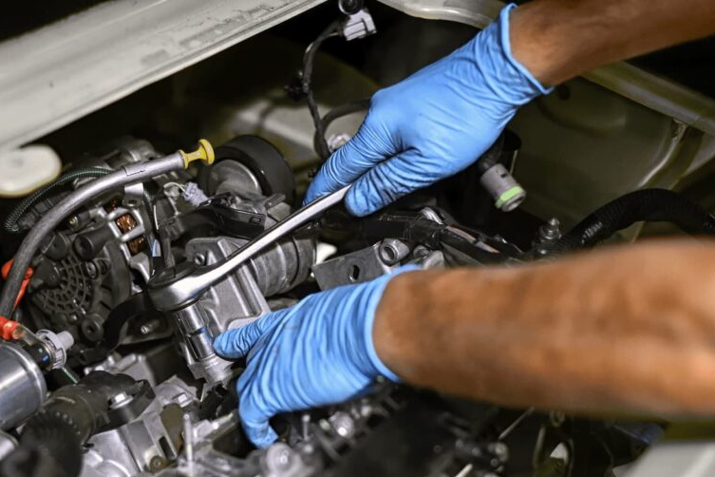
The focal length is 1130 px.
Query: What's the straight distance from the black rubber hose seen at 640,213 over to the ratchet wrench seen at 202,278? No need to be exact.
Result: That's roughly 362 mm.
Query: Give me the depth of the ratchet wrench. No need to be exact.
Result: Looks like 896 mm.
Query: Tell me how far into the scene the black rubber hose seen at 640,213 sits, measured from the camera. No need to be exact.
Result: Its depth is about 923 mm.
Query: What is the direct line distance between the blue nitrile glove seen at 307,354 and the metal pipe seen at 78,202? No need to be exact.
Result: It comes to 229 mm.
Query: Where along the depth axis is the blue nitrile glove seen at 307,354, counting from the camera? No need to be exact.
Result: About 820 mm from the camera.
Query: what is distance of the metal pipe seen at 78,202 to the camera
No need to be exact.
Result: The camera is 898 mm from the metal pipe seen at 78,202.
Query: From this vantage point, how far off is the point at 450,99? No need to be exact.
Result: 932 mm, roughly.
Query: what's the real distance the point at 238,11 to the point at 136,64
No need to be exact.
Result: Roughly 114 mm in a straight line.
